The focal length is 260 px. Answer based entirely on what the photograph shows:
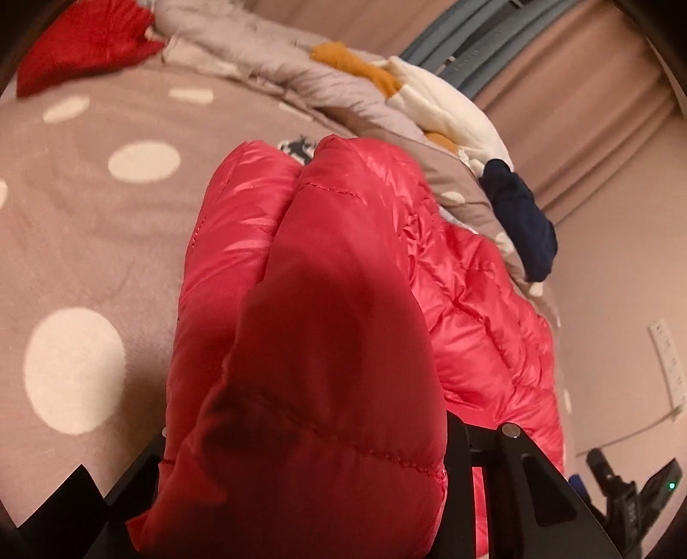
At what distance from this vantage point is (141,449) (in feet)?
0.279

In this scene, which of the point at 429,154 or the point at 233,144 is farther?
the point at 429,154

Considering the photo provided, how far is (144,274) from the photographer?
12.9 cm

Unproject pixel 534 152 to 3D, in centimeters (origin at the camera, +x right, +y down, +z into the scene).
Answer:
(99.3, -74.3, 95.6)

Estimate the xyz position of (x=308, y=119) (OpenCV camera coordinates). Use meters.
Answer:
(-0.058, -0.300, 0.380)

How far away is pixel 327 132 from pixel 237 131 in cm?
18.0

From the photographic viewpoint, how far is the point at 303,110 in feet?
1.267

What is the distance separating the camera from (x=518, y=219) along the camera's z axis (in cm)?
53.1

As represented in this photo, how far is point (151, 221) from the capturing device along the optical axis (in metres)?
0.146

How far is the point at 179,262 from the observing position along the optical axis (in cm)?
14.7

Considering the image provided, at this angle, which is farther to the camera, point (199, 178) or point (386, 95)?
point (386, 95)

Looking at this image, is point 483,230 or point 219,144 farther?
point 483,230

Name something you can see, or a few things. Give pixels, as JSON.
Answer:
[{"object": "jacket", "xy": [326, 327]}]

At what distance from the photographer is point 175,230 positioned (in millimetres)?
156

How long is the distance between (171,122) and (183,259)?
0.197 meters

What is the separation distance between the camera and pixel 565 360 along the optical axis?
2.824 feet

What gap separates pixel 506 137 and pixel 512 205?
81.9 centimetres

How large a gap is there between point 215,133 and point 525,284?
740mm
